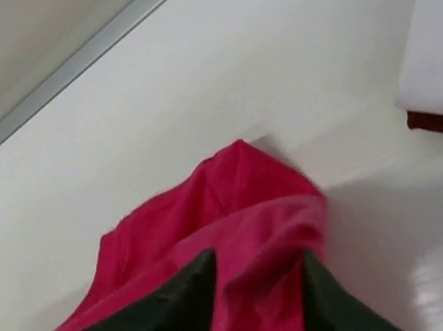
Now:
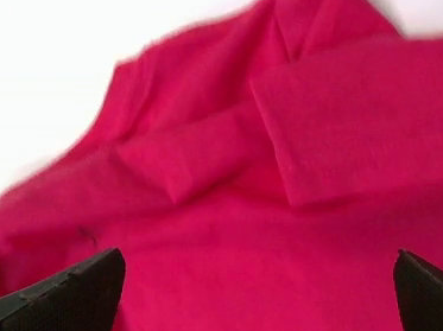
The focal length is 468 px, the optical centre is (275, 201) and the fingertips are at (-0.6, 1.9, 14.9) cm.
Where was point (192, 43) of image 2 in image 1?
[155, 210]
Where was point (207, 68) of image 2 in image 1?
[167, 229]
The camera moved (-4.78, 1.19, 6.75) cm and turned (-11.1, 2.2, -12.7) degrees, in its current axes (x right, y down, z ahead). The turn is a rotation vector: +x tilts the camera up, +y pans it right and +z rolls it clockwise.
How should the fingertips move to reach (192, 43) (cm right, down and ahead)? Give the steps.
Match in image 1: (155, 210)
Lens distortion: small
Without the rotation = (155, 210) rotated by (11.1, -2.2, 12.7) degrees = (144, 89)
Parallax in x = 144 − 192 = -48 px
Pixels from centre = 144 − 275 = -131 px
Depth = (focal length × move right − pixels from centre × move ahead) ÷ parallax = (468 × (-4.78) − (-131) × 6.75) ÷ (-48) = (-2237.04 − (-884.25)) ÷ (-48) = -1352.79 ÷ (-48) = 28.2 cm
Right of the camera = (x − centre x) × depth ÷ focal length = (192 − 275) × 28.2 ÷ 468 = -5.0 cm
Down from the camera = (y − centre y) × depth ÷ focal length = (43 − 201) × 28.2 ÷ 468 = -9.5 cm
From the fingertips = (right, down, depth) − fingertips = (-5.0, -9.5, 28.2) − (-0.6, 1.9, 14.9) = (-4.4, -11.4, 13.3) cm
Between the fingers? no
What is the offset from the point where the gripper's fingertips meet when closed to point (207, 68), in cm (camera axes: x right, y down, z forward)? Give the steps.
Match in image 1: (167, 229)
Lens distortion: small
Without the rotation = (167, 229) rotated by (11.1, -2.2, 12.7) degrees = (153, 111)
Parallax in x = 153 − 207 = -54 px
Pixels from centre = 153 − 275 = -122 px
Depth = (focal length × move right − pixels from centre × move ahead) ÷ parallax = (468 × (-4.78) − (-122) × 6.75) ÷ (-54) = (-2237.04 − (-823.5)) ÷ (-54) = -1413.54 ÷ (-54) = 26.2 cm
Right of the camera = (x − centre x) × depth ÷ focal length = (207 − 275) × 26.2 ÷ 468 = -3.8 cm
Down from the camera = (y − centre y) × depth ÷ focal length = (68 − 201) × 26.2 ÷ 468 = -7.4 cm
From the fingertips = (right, down, depth) − fingertips = (-3.8, -7.4, 26.2) − (-0.6, 1.9, 14.9) = (-3.2, -9.3, 11.3) cm
Between the fingers? no
